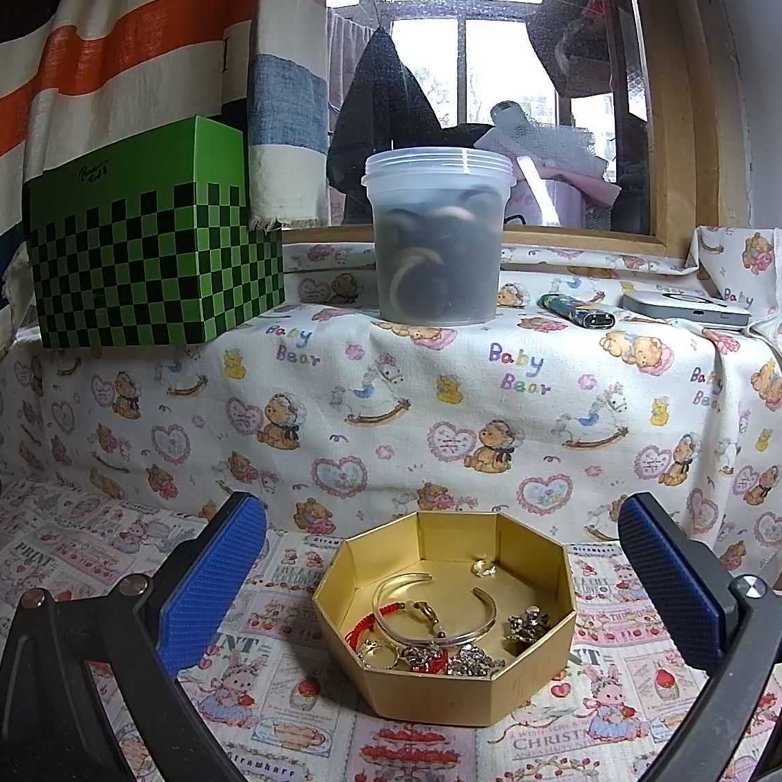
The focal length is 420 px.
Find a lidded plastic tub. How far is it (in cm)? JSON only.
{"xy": [436, 239], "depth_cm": 23.2}
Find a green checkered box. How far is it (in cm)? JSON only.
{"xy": [154, 252], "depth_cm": 19.4}
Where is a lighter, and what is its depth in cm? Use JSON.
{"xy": [577, 314], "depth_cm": 25.4}
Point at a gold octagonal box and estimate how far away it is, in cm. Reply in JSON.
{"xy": [515, 672], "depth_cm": 13.0}
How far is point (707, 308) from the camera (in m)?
0.258
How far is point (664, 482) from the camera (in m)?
0.249
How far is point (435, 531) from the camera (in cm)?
24.2
